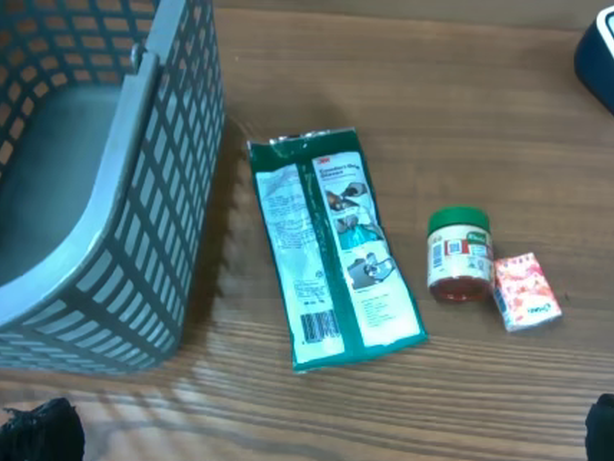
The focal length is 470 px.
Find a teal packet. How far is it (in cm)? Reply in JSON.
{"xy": [349, 300], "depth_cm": 48.6}
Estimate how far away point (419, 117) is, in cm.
62.4
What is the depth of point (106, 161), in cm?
22.6
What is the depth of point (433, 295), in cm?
49.7
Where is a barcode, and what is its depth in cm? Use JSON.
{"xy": [320, 325], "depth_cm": 47.3}
